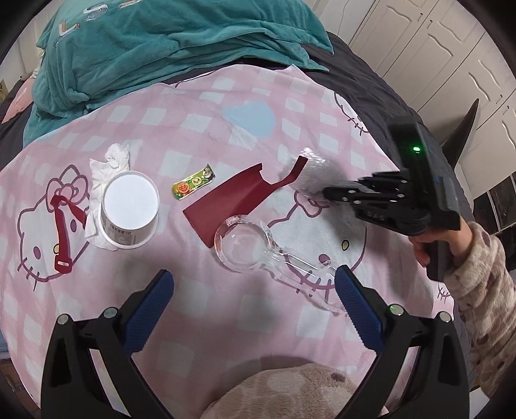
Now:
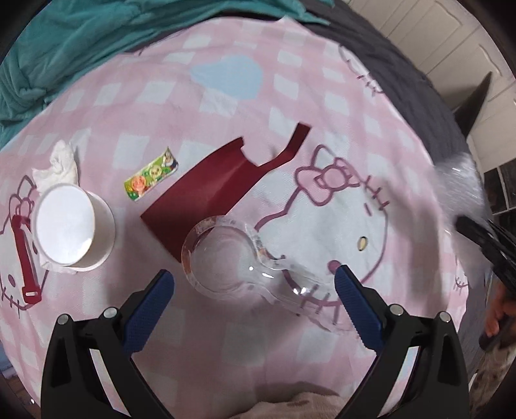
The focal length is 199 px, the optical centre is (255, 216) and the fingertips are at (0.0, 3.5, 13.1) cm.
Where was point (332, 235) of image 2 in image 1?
[322, 237]
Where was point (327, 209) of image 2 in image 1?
[317, 219]
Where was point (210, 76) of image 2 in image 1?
[236, 116]
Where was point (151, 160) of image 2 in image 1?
[194, 172]
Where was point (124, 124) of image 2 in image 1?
[170, 143]
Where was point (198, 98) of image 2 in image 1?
[228, 132]
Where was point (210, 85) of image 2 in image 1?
[236, 124]
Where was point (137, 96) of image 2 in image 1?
[181, 123]
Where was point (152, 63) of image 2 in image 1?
[192, 99]
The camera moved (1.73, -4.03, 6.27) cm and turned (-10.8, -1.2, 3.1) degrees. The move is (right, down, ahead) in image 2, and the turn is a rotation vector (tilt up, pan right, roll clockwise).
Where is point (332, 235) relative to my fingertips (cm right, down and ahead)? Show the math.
In image 1: (322, 237)
Lens distortion: small
Corrected for the turn = (322, 237) rotated by (10.8, 1.2, -3.1) degrees = (327, 196)
Parallax in y = 196 - 235 = -39 px
Pixels from centre = 196 - 216 = -20 px
Depth = (focal length * move down - pixels from centre * move ahead) / parallax = (199 * (-4.03) - (-20) * 6.27) / (-39) = (-801.97 - (-125.4)) / (-39) = -676.57 / (-39) = 17.3 cm
Right of the camera: about 7.1 cm
Down from the camera: about 1.8 cm
From the fingertips = (right, down, depth) - fingertips = (7.1, 1.8, 17.3) - (0.0, 3.5, 13.1) = (7.1, -1.7, 4.2) cm
If I closed now, would that point be between the fingertips? no
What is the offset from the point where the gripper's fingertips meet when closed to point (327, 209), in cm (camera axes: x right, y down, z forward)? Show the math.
In image 1: (317, 219)
Lens distortion: small
Corrected for the turn = (317, 219) rotated by (10.8, 1.2, -3.1) degrees = (322, 177)
Parallax in y = 177 - 209 = -32 px
Pixels from centre = 177 - 216 = -39 px
Depth = (focal length * move down - pixels from centre * move ahead) / parallax = (199 * (-4.03) - (-39) * 6.27) / (-32) = (-801.97 - (-244.53)) / (-32) = -557.44 / (-32) = 17.4 cm
Right of the camera: about 6.6 cm
Down from the camera: about -0.6 cm
From the fingertips = (right, down, depth) - fingertips = (6.6, -0.6, 17.4) - (0.0, 3.5, 13.1) = (6.6, -4.1, 4.3) cm
If I closed now, would that point be between the fingertips? no
